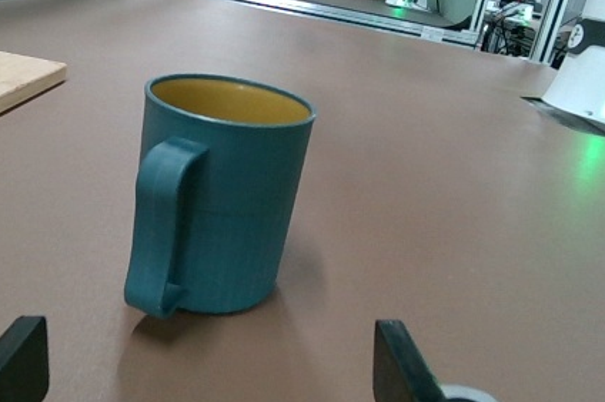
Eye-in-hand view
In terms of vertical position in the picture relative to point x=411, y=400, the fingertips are further up.
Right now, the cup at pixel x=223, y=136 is 8.3 cm from the gripper tips.
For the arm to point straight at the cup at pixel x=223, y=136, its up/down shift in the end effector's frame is 5.0 cm up.
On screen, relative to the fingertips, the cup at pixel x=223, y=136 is higher.
